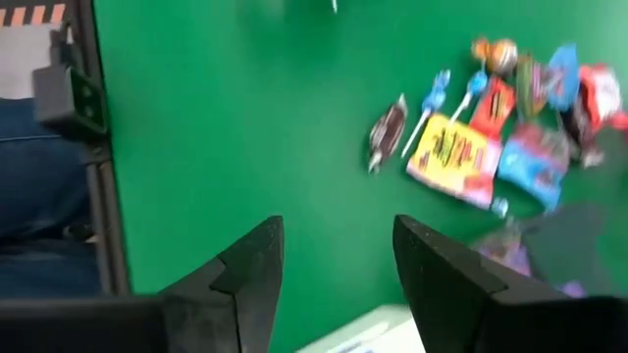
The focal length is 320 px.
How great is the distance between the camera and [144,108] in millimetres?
291

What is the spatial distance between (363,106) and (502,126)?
146mm

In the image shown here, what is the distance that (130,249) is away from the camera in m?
0.262

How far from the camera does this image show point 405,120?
29.9 cm

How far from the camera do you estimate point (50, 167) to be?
1.327 feet

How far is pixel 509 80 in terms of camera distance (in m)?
0.338

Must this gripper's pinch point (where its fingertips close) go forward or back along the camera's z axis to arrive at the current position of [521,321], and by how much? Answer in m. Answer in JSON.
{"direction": "back", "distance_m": 0.056}

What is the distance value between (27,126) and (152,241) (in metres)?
0.278

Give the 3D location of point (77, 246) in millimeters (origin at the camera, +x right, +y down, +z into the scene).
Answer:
(-327, 98, 441)

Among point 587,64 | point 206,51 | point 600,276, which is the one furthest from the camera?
point 587,64

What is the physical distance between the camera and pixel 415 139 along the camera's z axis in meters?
0.313

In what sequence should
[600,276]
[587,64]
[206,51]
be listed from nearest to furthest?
[600,276]
[206,51]
[587,64]

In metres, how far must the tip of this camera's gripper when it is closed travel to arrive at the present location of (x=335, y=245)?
0.179

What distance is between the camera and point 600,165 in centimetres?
33.3

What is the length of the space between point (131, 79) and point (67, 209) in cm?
25.3

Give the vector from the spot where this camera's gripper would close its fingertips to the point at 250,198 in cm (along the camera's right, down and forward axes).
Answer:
(-6.5, 0.1, 17.4)

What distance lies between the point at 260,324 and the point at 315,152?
0.234 meters

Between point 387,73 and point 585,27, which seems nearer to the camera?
point 387,73

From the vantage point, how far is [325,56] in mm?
324

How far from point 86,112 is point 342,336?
0.884 feet

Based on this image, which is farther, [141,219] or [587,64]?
[587,64]

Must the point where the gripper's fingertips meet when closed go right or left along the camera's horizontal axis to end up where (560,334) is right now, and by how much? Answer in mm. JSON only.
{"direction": "right", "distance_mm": 25}

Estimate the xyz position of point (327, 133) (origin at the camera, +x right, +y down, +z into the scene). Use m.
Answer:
(0.014, -0.041, 0.305)

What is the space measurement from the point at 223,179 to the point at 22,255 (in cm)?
33.1

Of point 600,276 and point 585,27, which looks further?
point 585,27

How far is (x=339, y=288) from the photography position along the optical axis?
275 millimetres

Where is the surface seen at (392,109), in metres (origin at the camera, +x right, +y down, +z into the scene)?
(0.075, -0.063, 0.299)
